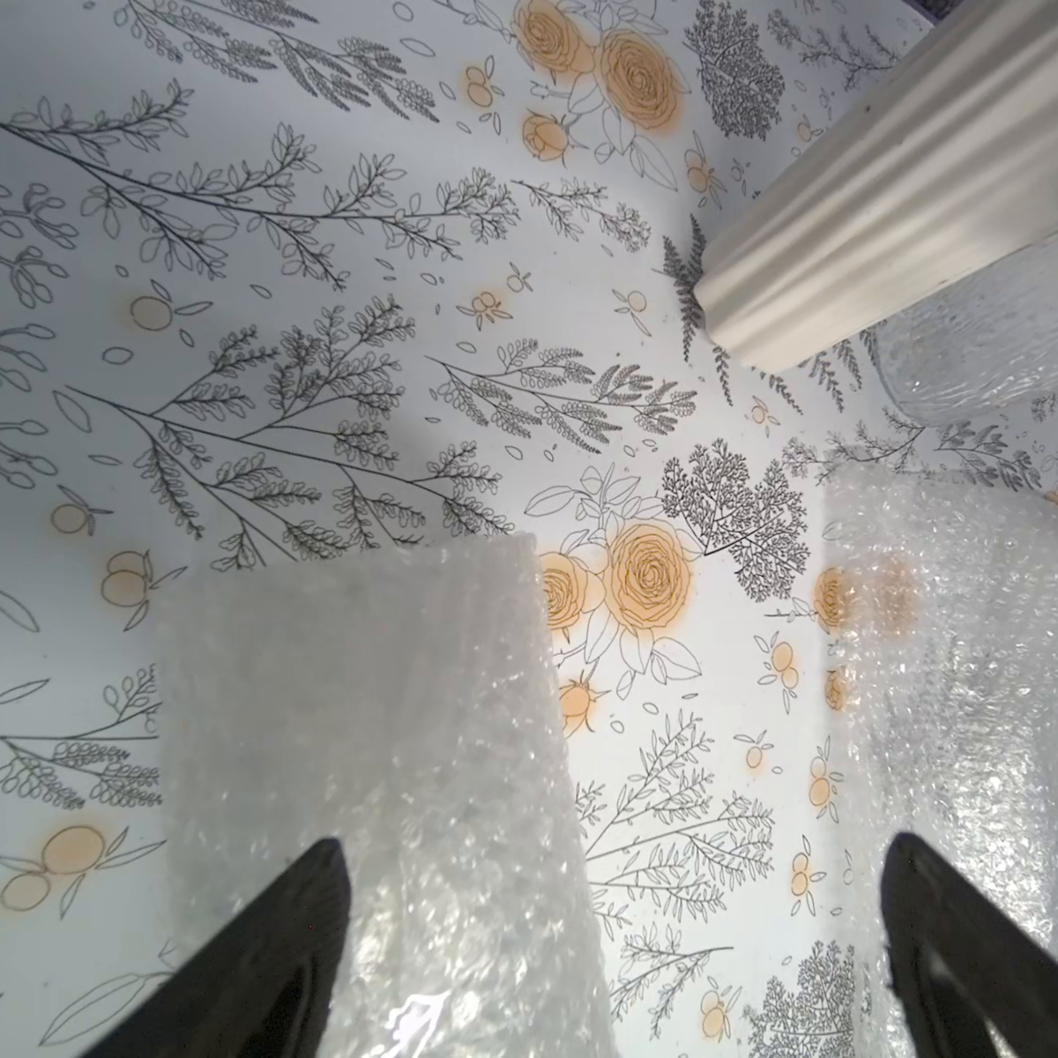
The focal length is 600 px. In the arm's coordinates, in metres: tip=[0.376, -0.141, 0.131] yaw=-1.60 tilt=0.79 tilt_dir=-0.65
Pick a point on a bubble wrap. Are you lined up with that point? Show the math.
Bubble wrap: pixel (361, 711)
Where the gripper would land if it went straight down: (512, 797)
Gap right in the image ≈ -0.033 m
Gap up in the image ≈ 0.020 m
Image right, in the arm's axes = (cos(yaw), sin(yaw)) = (cos(-1.60), sin(-1.60)) = (-0.029, -1.000)
Image up, in the arm's axes = (-sin(yaw), cos(yaw)) = (1.000, -0.029)
Move = gap right * image right + gap up * image up = -0.033 * (-0.029, -1.000) + 0.020 * (1.000, -0.029) = (0.021, 0.032) m
New position = tip + move = (0.376, -0.141) + (0.021, 0.032) = (0.397, -0.109) m
Distance to move = sqrt(0.021^2 + 0.032^2) = 0.038 m
Lined up (within 0.02 m)? 0.038 >= 0.02, so no
